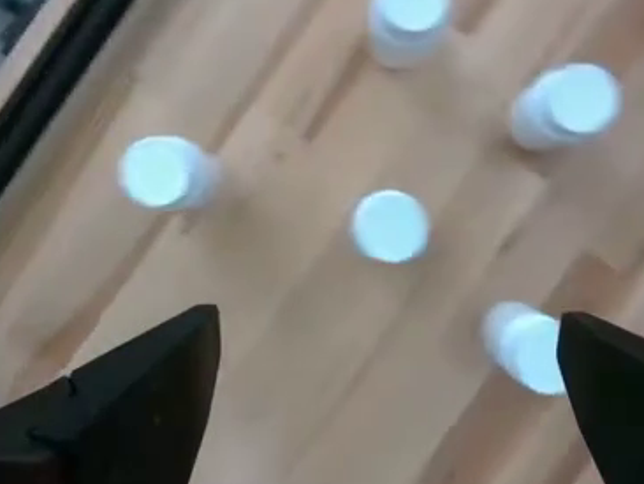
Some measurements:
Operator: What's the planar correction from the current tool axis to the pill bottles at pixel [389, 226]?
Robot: right: 0.011 m, then down: 0.036 m
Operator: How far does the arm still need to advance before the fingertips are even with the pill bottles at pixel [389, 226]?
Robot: 0.178 m
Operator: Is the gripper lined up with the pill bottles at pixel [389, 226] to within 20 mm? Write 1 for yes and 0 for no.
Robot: 0
